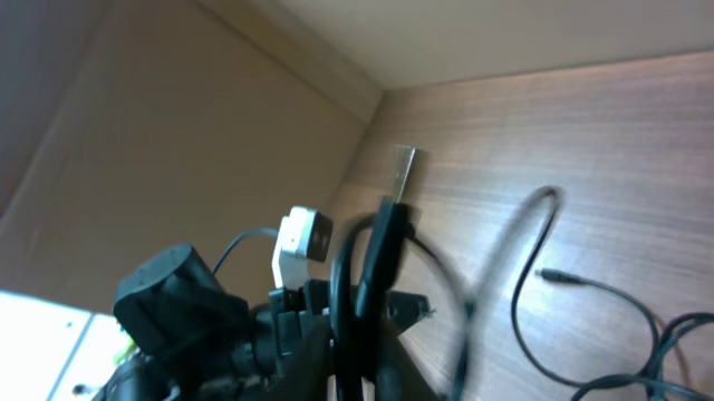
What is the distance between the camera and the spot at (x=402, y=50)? Approximately 75.6 cm
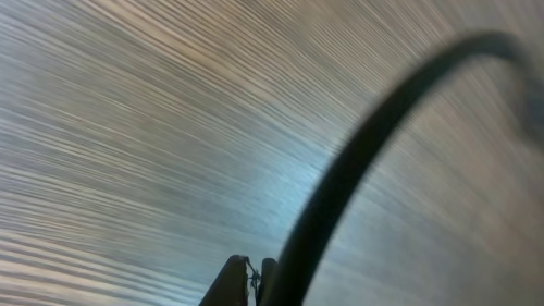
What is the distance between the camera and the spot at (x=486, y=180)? Approximately 41.9 cm
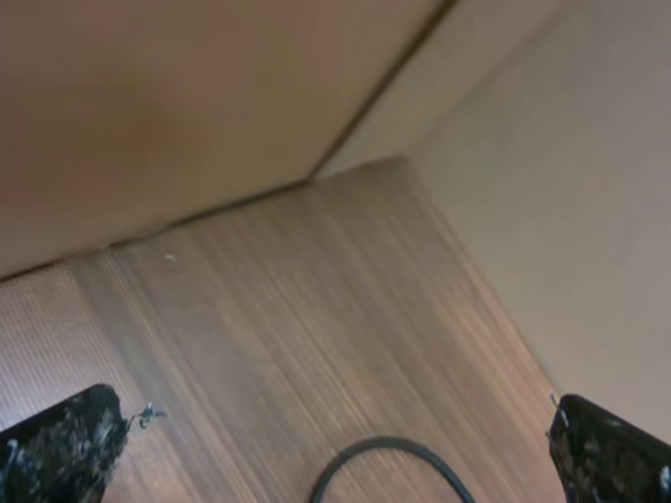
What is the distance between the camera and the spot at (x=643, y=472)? Approximately 6.7 cm
